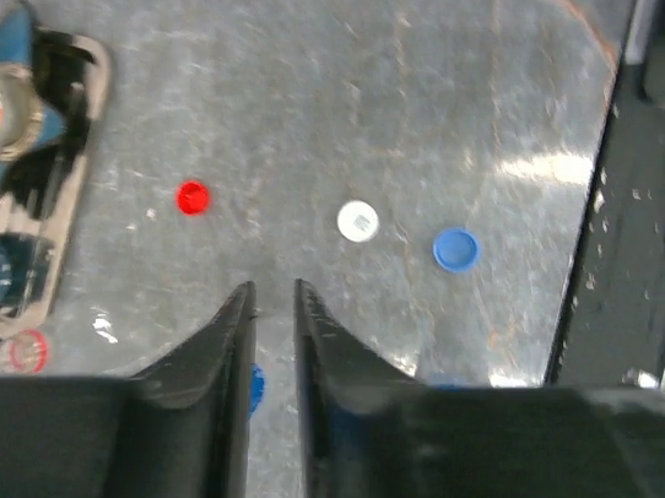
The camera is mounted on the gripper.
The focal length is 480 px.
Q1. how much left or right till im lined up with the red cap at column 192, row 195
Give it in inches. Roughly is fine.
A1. Around 3 inches left.

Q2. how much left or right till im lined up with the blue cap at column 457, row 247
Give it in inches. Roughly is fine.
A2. Around 5 inches right.

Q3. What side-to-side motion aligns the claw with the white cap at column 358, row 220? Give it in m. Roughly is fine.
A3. About 0.07 metres right.

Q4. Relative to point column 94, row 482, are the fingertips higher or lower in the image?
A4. In the image, the fingertips appear higher than point column 94, row 482.

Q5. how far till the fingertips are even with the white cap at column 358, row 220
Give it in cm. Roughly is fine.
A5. 17 centimetres in the pointing direction.

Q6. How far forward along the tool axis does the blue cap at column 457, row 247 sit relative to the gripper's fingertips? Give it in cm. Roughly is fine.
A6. Around 14 centimetres forward.

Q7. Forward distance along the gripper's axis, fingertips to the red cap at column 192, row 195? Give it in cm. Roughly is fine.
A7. 22 centimetres.

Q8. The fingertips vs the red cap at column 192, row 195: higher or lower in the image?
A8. The fingertips are lower in the image.

